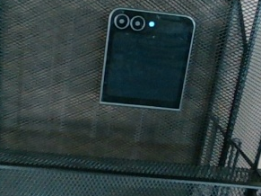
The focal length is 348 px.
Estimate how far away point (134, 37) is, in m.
0.285
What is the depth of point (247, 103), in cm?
30.3
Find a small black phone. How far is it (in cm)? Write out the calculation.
Pixel: (148, 60)
Endpoints: (142, 107), (153, 12)
Apparent size = √((153 - 142)² + (107 - 12)²) = 96 px
Physical size ≈ 8.1 cm
Depth = focal length × physical size / apparent size = 348 × 8.1 / 96 = 29.4 cm
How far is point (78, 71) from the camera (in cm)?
37.5
